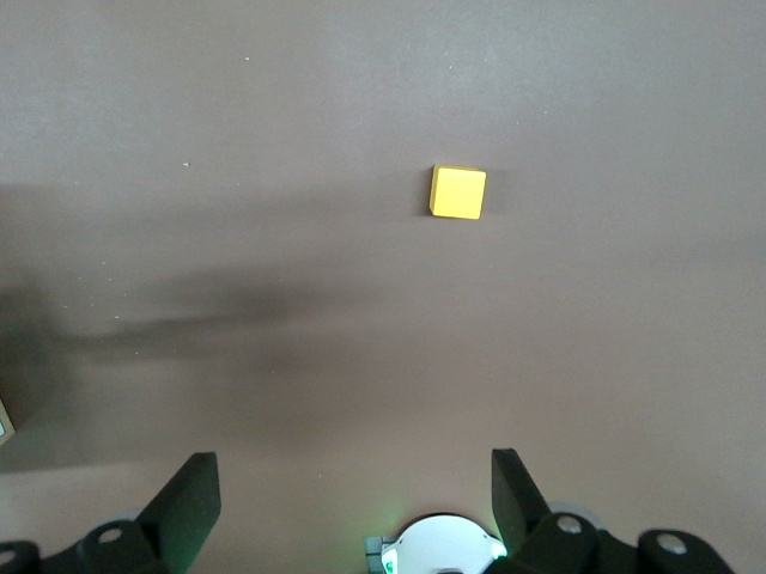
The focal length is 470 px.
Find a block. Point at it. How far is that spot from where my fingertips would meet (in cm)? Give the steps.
Where the fingertips would meet: pixel (355, 457), depth ≈ 16.4 cm
Block: pixel (457, 193), depth ≈ 48.0 cm
Forward = object depth − fingertip depth = 48.0 − 16.4 = 31.6 cm
Right of the fingertips ≈ 8.5 cm
Down from the fingertips ≈ -15.9 cm
Distance = √(forward² + right² + down²) = √(31.6² + 8.5² + (-15.9)²) = 36.4 cm
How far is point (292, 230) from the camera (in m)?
0.538
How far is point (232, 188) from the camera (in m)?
0.522
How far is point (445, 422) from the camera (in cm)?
62.7
